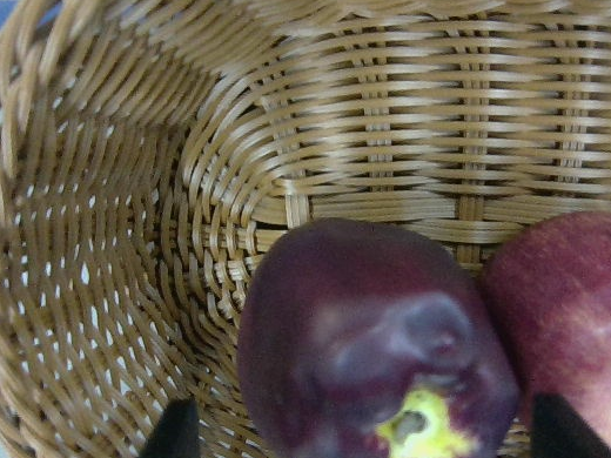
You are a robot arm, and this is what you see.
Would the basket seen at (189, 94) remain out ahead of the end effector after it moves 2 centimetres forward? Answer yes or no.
Yes

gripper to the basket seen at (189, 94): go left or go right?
Left

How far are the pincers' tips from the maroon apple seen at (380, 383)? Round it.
3 centimetres

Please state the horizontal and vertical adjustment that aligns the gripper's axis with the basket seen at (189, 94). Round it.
Left by 6 centimetres; up by 9 centimetres

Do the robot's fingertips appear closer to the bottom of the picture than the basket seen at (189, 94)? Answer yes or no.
Yes

